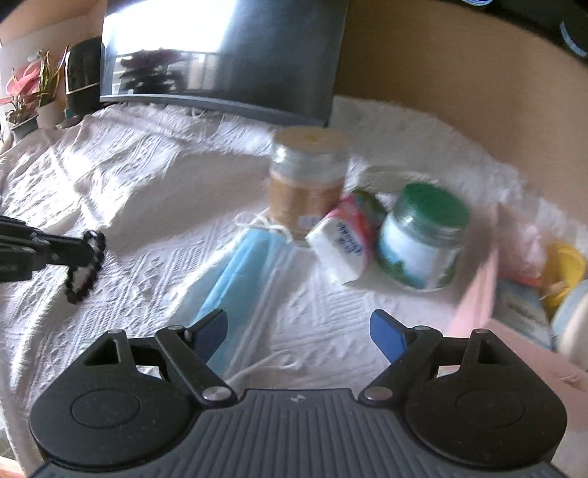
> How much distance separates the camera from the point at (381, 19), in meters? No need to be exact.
0.27m.
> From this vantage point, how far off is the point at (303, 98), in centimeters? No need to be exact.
27cm.
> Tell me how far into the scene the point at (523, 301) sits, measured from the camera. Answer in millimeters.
171mm.
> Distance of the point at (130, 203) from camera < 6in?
No.
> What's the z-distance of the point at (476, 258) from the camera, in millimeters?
260mm.
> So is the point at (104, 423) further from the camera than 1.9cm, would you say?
Yes.
